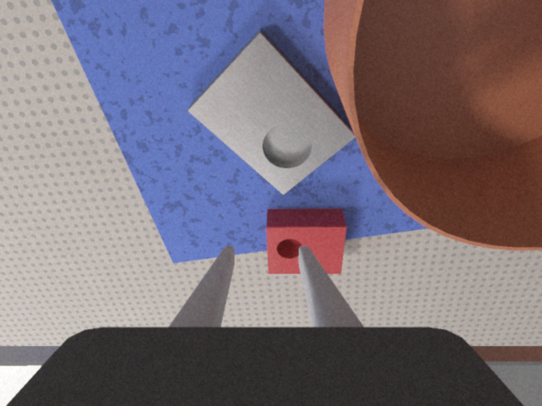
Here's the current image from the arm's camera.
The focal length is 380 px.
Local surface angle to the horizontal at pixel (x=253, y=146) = 0°
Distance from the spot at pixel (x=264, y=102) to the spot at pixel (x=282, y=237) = 11.1 centimetres
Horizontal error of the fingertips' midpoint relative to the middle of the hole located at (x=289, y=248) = 10.4 centimetres
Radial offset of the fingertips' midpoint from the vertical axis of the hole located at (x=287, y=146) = 1.8 centimetres
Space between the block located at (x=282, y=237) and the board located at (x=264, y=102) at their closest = 2.3 centimetres
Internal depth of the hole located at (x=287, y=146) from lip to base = 0.8 centimetres
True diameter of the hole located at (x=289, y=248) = 2.2 centimetres
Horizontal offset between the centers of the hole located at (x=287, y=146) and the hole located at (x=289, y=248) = 8.9 centimetres
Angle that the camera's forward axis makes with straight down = 34°
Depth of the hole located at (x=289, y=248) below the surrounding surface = 1.6 centimetres
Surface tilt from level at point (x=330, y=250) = 0°
